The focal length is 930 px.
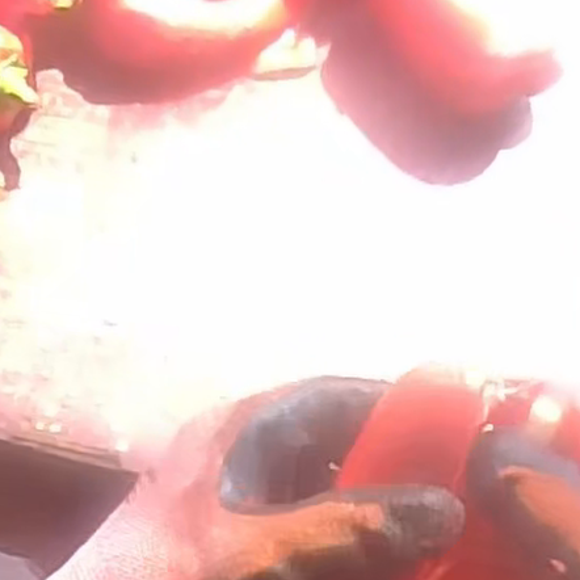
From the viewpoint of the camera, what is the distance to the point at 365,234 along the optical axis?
1.688ft

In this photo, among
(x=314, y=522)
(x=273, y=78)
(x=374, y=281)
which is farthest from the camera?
(x=273, y=78)

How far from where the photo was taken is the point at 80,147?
1.808 feet

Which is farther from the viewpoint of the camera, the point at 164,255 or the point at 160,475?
the point at 164,255

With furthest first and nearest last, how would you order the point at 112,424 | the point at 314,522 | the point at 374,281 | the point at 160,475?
the point at 374,281 → the point at 112,424 → the point at 160,475 → the point at 314,522

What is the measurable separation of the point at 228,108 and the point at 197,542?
13.79 inches

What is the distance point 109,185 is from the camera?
0.534 meters

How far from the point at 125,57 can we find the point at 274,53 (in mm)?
90

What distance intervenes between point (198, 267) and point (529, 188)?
0.609 ft

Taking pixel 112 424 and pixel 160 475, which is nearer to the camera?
pixel 160 475

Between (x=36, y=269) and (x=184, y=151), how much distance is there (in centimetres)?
11.1

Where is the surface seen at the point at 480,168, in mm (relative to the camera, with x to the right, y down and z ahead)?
(106, -67, 533)

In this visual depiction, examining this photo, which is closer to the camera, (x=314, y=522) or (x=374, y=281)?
(x=314, y=522)

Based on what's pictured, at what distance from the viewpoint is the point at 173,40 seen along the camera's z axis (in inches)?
21.81

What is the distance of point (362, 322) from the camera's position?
48.3 cm

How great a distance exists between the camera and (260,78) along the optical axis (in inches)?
22.52

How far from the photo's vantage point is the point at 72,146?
0.551m

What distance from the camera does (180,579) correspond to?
0.257 metres

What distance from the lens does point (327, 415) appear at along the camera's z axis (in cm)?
30.7

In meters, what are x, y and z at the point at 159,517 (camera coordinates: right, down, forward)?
(-0.039, 0.069, 0.276)

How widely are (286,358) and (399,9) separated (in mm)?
209

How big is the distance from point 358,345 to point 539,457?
0.204 metres

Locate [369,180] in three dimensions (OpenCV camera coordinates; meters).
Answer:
(0.044, -0.061, 0.534)
